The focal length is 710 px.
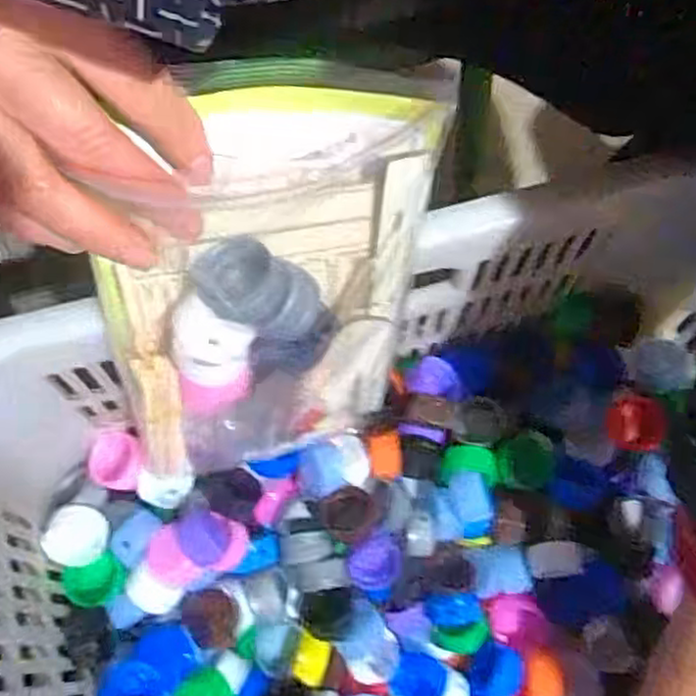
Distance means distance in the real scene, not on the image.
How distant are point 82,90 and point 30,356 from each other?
14.2cm

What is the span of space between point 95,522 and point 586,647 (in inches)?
11.92

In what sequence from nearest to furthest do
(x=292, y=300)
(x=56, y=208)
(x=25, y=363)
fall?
(x=56, y=208) < (x=292, y=300) < (x=25, y=363)

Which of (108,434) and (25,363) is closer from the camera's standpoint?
(25,363)

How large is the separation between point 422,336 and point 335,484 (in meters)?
0.11

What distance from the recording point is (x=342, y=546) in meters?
0.43

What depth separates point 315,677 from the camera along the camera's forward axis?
1.388 feet

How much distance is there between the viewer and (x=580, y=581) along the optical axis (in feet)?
1.42

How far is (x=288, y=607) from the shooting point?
433mm

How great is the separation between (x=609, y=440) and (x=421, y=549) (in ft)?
0.44

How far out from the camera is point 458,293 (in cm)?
39.6

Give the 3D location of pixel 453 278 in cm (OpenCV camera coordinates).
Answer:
(5.6, -3.7, 38.1)

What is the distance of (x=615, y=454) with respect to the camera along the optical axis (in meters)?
0.44

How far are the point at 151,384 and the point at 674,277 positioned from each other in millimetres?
316

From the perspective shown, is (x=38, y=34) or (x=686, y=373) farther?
(x=686, y=373)

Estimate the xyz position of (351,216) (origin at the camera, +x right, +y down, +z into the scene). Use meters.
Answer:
(0.001, -0.056, 0.304)

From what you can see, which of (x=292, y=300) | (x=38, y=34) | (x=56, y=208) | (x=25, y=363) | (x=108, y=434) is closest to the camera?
(x=38, y=34)

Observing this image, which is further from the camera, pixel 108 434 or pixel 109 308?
pixel 108 434

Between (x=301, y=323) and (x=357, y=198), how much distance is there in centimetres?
5.7

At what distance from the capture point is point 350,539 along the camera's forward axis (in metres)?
0.43

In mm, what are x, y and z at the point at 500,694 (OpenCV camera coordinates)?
(91, 207, 425)

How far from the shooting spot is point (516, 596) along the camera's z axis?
1.458ft

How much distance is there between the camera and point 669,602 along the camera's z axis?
41.9cm
